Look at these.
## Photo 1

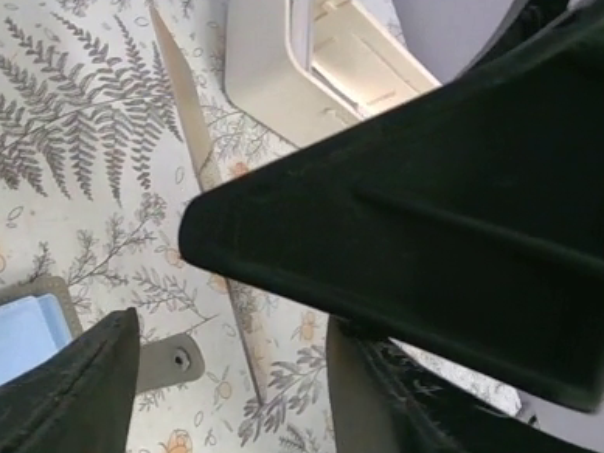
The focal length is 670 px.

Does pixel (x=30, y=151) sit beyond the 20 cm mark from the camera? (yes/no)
yes
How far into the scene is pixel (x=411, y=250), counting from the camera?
12.6 cm
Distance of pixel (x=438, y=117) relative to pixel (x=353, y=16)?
37.6 cm
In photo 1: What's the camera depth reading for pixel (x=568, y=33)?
11.8 cm
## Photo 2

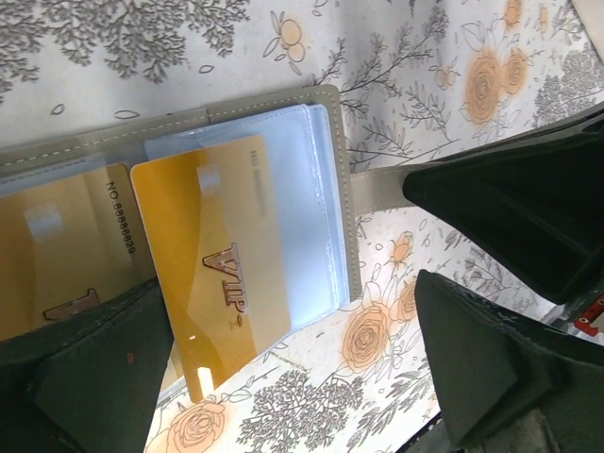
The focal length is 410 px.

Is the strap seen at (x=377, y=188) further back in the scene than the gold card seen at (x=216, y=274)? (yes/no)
yes
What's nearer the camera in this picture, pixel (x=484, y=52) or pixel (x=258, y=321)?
pixel (x=258, y=321)
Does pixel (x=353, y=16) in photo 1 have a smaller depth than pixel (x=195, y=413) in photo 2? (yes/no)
no
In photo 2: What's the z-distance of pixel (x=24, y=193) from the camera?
11.3 cm
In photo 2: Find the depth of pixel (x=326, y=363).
21.7 cm
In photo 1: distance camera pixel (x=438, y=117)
12.5 cm
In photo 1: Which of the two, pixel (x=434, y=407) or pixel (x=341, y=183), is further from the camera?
pixel (x=341, y=183)
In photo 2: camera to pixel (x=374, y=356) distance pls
24.3 cm
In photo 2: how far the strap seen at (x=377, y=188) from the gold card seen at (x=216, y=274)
9.3 cm
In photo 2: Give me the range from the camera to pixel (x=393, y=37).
19.9 cm
